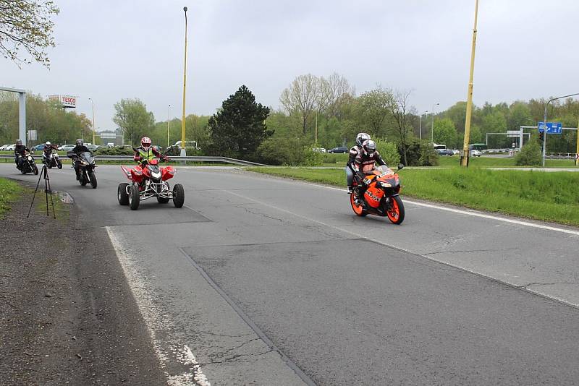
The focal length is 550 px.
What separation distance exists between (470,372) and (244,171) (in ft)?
84.4

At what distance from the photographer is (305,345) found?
4.41 m

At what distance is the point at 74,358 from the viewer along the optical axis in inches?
163

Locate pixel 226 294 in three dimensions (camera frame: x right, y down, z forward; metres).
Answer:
(-0.68, 1.09, 5.89)

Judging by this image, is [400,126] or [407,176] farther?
[400,126]

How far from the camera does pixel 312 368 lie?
13.0 ft

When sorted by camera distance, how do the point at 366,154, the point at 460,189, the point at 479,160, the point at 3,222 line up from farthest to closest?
the point at 479,160 → the point at 460,189 → the point at 366,154 → the point at 3,222

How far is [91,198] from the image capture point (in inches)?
610

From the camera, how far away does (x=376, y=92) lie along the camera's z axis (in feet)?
234

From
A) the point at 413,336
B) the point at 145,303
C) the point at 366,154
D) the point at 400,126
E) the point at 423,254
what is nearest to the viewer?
the point at 413,336

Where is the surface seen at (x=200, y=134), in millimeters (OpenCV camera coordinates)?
(-9559, -6231, 58844)

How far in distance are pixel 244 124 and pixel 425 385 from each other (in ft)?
152

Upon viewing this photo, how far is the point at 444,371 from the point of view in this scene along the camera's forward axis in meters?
3.90

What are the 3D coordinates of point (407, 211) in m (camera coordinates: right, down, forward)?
(2.82, 0.44, 13.18)

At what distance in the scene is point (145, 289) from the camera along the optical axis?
20.0ft

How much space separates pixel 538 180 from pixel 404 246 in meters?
23.5

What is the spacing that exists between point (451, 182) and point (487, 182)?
7.40 ft

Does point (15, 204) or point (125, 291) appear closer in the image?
point (125, 291)

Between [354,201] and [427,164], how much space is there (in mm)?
47333

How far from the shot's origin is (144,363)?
13.3 ft

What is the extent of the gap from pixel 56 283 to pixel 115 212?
6.42 metres

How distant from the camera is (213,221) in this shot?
36.8 ft

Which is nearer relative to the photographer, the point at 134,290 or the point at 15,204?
the point at 134,290
